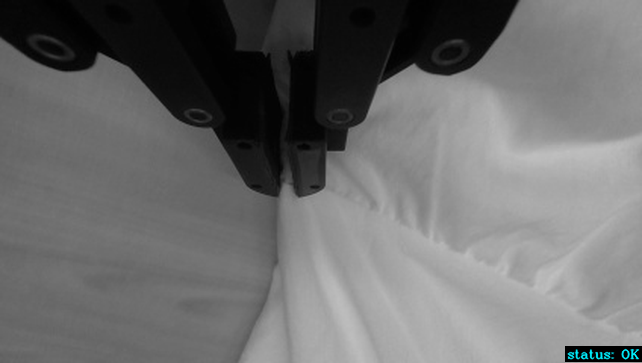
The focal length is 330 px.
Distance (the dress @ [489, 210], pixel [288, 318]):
9 centimetres
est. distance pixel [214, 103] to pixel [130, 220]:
8 centimetres
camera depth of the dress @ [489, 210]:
13 centimetres
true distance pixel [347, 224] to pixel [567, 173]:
9 centimetres
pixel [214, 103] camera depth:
7 centimetres
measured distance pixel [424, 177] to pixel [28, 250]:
15 centimetres
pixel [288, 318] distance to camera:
14 centimetres
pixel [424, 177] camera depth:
12 centimetres
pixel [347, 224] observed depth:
12 centimetres
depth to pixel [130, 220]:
12 centimetres
